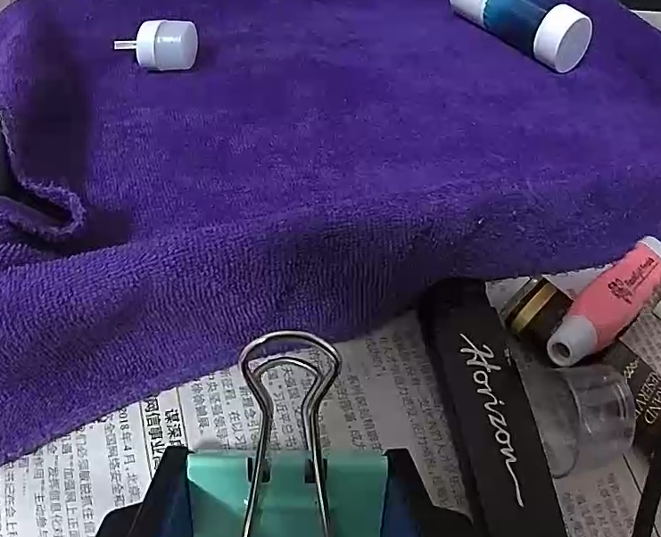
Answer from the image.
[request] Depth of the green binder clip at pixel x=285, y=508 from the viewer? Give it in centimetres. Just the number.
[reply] 10.2
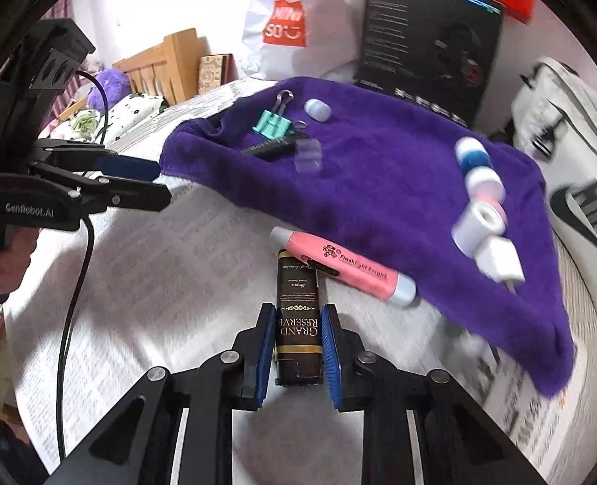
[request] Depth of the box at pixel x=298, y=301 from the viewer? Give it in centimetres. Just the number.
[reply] 12.0
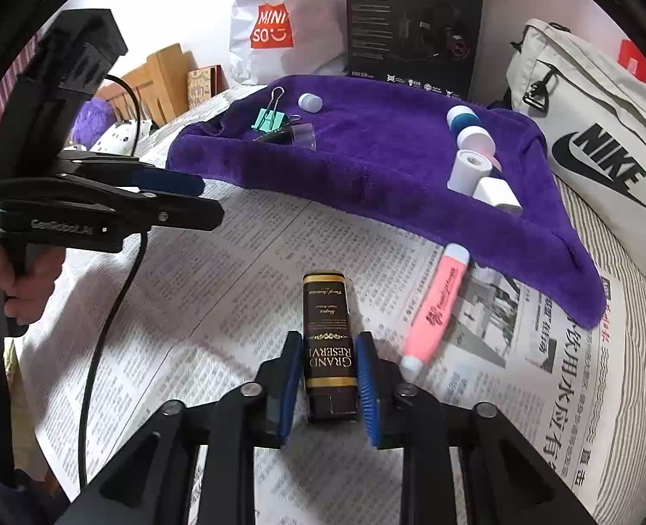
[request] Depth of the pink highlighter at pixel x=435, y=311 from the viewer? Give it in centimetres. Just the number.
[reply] 12.0
